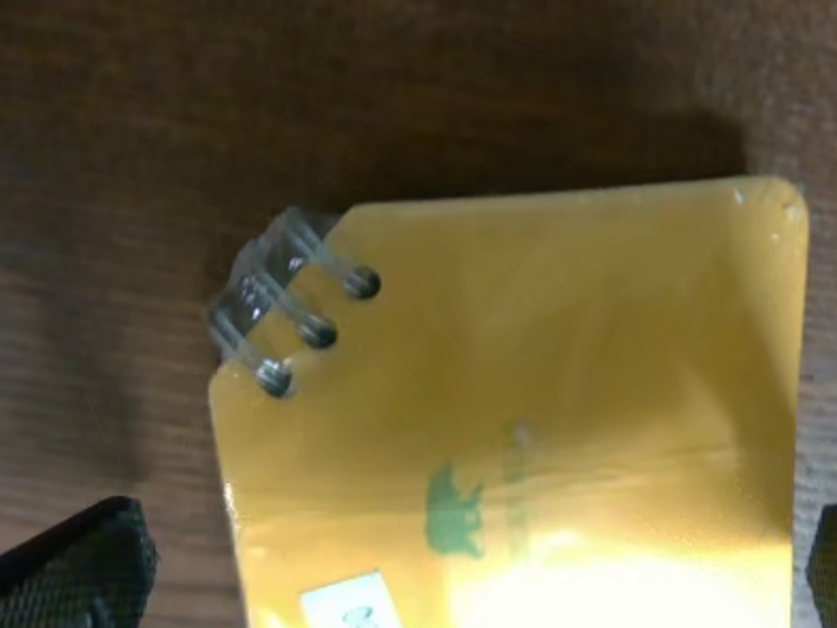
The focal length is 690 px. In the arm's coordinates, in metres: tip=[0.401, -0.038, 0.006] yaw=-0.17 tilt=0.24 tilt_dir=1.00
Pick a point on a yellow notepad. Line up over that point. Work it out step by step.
Yellow notepad: at (505, 475)
Spot straight below the gripper: (482, 532)
Offset right in the picture: about 0.003 m
Offset up in the picture: about 0.009 m
Picture right, in the arm's axes = (cos(yaw), sin(yaw)) = (cos(-0.17), sin(-0.17)) = (0.986, -0.169)
Picture up, in the arm's axes = (-sin(yaw), cos(yaw)) = (0.169, 0.986)
Move = offset right * picture right + offset up * picture up = 0.003 * (0.986, -0.169) + 0.009 * (0.169, 0.986) = (0.004, 0.008) m
Target = tip + move = (0.401, -0.038) + (0.004, 0.008) = (0.405, -0.030) m
Distance to move = sqrt(0.004^2 + 0.008^2) = 0.009 m
Lined up to begin with (within 0.02 m)? 0.009 < 0.02, so yes
